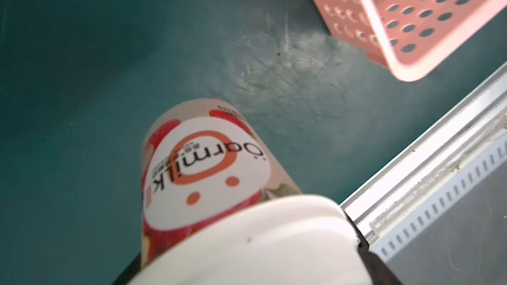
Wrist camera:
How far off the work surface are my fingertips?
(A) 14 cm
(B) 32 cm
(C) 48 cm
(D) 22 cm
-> A
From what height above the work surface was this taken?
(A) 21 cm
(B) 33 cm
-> A
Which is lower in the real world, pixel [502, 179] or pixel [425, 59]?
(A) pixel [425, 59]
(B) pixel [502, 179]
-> B
